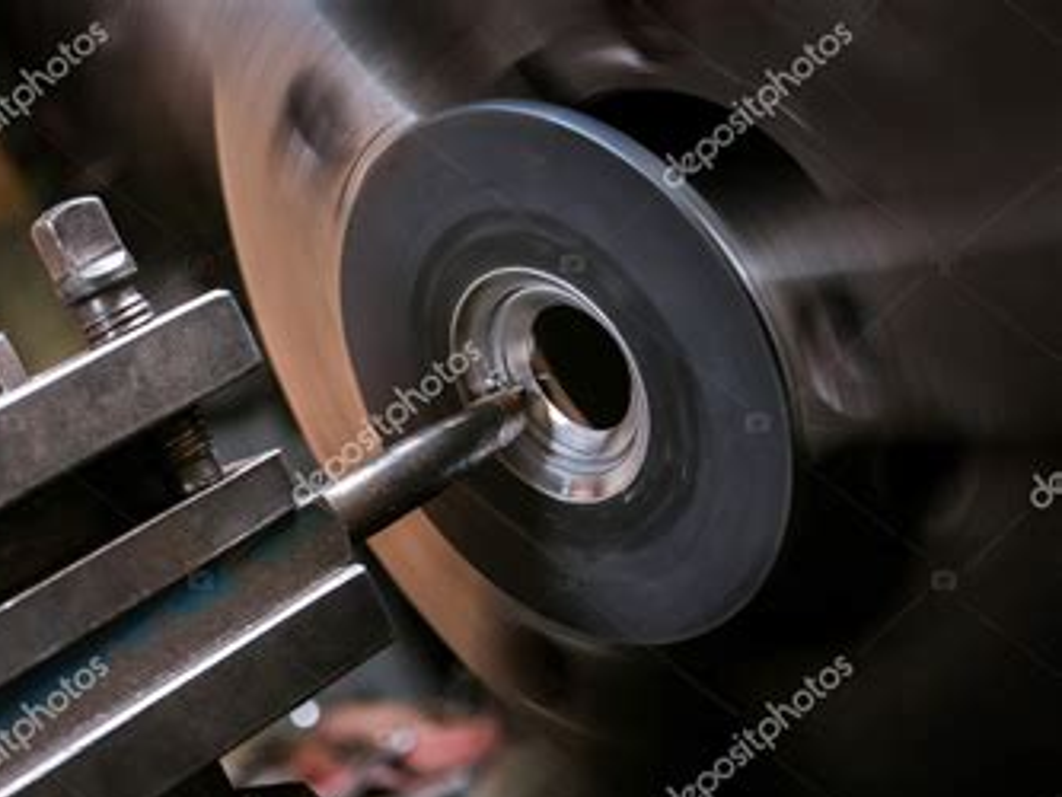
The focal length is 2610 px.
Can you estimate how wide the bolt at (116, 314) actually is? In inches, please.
0.6 inches.
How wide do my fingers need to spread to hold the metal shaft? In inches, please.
0.6 inches.
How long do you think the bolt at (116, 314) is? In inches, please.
2.7 inches.
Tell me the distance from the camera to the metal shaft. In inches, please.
24.5 inches.
